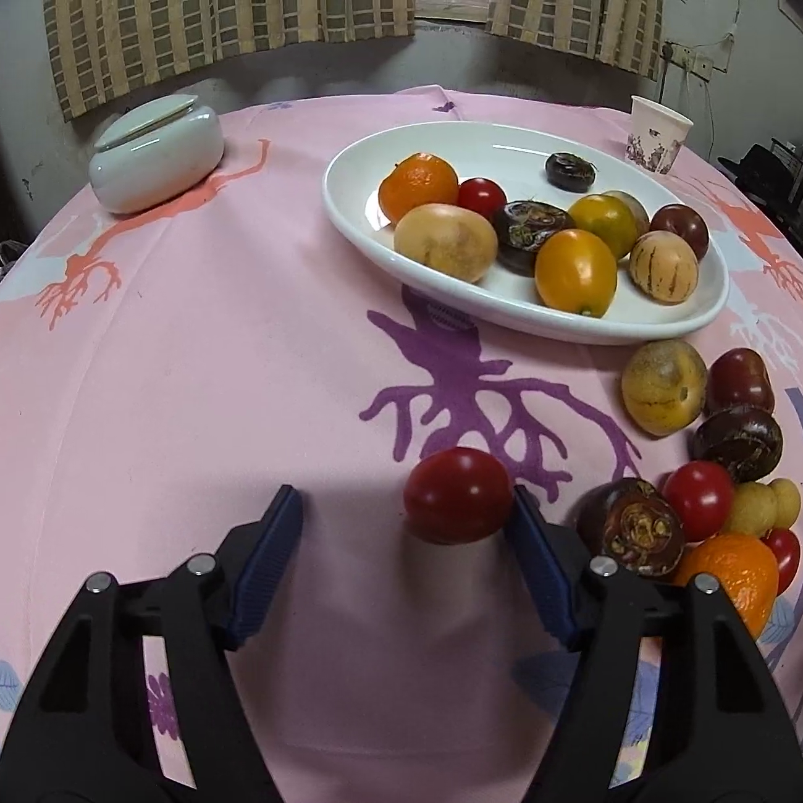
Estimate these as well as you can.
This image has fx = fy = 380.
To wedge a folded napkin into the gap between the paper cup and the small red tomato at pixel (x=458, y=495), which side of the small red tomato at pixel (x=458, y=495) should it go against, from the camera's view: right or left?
right
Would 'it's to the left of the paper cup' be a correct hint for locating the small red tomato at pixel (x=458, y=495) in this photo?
yes
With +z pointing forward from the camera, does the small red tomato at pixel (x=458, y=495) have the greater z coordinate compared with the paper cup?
no
